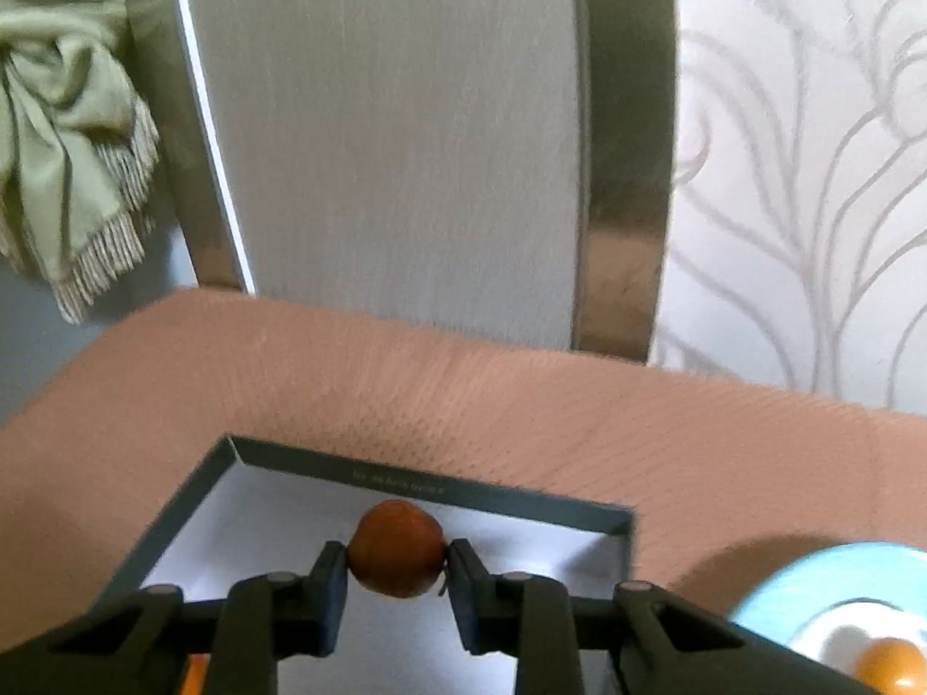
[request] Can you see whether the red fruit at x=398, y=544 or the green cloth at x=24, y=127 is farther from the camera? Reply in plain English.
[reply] Of the red fruit at x=398, y=544 and the green cloth at x=24, y=127, the more distant from the viewpoint is the green cloth.
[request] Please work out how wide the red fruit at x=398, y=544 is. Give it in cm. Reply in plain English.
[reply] The red fruit at x=398, y=544 has a width of 2.3 centimetres.
